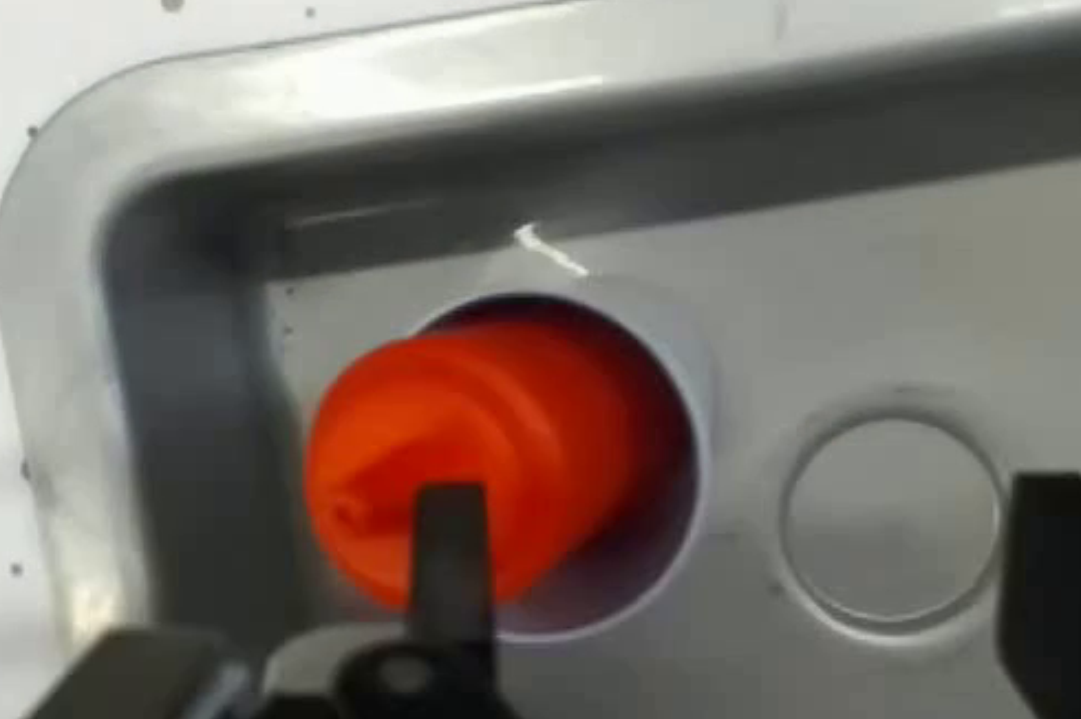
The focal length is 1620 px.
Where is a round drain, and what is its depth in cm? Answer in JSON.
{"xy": [894, 506], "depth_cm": 27.9}
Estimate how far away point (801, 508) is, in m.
0.279
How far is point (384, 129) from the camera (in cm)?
21.4
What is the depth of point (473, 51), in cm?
21.1
